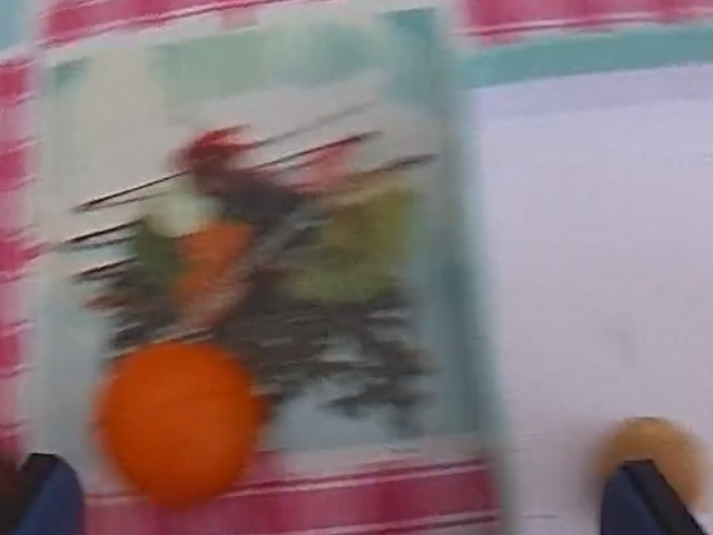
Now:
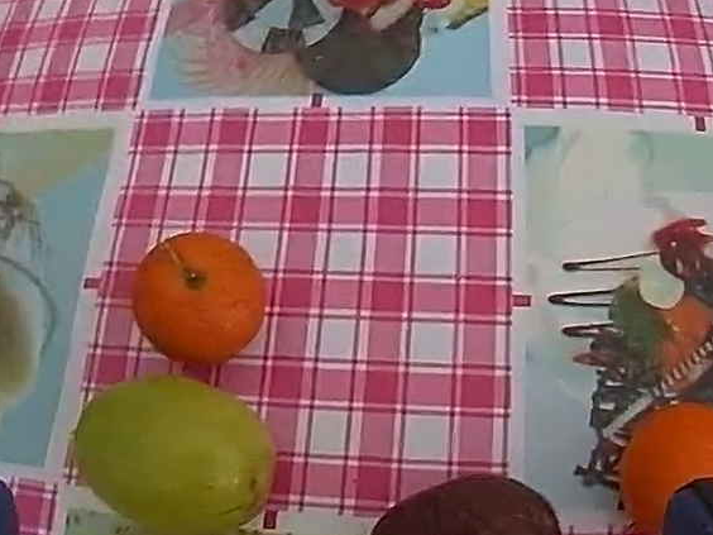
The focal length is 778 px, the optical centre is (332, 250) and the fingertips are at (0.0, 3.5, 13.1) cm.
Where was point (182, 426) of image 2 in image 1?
out of view
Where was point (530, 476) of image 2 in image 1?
[48, 434]
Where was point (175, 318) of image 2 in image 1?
out of view
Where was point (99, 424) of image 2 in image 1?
out of view
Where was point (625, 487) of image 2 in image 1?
[113, 440]
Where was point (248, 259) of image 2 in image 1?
out of view
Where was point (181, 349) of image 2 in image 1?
out of view
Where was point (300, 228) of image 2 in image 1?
out of view
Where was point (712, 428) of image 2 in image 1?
[179, 368]
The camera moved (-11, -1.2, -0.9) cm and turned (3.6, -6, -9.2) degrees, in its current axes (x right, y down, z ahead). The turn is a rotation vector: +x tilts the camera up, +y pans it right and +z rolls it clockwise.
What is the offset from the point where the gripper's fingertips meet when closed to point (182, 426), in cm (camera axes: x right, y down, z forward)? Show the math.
Same point in image 1: out of view, so can't triangulate
Estimated depth ≈ 17.4 cm
Right of the camera ≈ -3.5 cm
Down from the camera ≈ 4.0 cm
Offset = (right, down, depth) − fingertips = (-3.5, 4.0, 17.4) − (0.0, 3.5, 13.1) = (-3.5, 0.5, 4.3) cm
Between the fingers? no
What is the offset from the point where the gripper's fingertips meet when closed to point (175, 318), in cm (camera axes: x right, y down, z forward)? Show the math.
Same point in image 1: out of view, so can't triangulate
Estimated depth ≈ 19.5 cm
Right of the camera = (x − centre x) × depth ÷ focal length = (175 − 332) × 19.5 ÷ 778 = -3.9 cm
Down from the camera = (y − centre y) × depth ÷ focal length = (318 − 250) × 19.5 ÷ 778 = 1.7 cm
Offset = (right, down, depth) − fingertips = (-3.9, 1.7, 19.5) − (0.0, 3.5, 13.1) = (-3.9, -1.8, 6.4) cm
Between the fingers? no
